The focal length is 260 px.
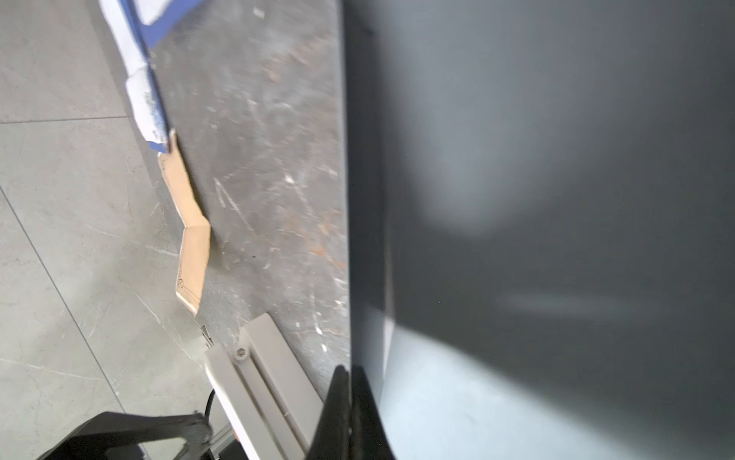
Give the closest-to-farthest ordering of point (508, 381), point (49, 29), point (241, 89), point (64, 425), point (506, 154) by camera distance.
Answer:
point (506, 154), point (508, 381), point (241, 89), point (49, 29), point (64, 425)

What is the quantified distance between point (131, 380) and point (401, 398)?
2.152ft

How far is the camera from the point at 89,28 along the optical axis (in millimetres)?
425

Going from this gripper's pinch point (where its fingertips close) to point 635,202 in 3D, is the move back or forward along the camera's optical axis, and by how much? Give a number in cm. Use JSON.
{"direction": "back", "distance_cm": 4.1}

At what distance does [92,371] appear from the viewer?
48.3 centimetres

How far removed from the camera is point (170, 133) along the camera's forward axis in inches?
10.39

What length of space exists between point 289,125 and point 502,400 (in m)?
0.13

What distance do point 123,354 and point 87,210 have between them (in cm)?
27.1

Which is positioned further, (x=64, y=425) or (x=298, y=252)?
(x=64, y=425)

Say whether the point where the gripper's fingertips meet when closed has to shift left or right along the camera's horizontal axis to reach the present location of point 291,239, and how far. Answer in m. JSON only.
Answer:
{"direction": "left", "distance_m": 0.038}

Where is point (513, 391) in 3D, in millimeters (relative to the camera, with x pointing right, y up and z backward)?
(54, -50, -87)

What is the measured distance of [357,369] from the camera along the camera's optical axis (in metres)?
0.09

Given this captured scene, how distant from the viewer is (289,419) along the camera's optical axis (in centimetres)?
20.0

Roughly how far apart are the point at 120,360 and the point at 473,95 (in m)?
0.72

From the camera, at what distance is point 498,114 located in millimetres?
63

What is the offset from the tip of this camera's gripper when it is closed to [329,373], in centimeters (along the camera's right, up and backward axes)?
(-1.8, -4.2, -8.5)

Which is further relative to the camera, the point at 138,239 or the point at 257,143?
the point at 138,239

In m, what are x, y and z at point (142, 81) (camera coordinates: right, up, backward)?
(-0.220, 0.145, -0.267)

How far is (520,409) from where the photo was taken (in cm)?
8.6

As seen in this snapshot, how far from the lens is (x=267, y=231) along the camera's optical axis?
0.18 m

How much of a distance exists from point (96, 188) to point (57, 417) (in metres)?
0.39

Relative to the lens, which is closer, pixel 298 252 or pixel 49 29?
pixel 298 252

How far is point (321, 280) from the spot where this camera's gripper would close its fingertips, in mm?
60

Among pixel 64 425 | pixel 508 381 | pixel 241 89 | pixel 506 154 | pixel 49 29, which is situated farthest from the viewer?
pixel 64 425

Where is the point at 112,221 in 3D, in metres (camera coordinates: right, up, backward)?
(-0.448, 0.015, -0.477)

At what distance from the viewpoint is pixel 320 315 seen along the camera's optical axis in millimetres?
161

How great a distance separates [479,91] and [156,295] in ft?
2.20
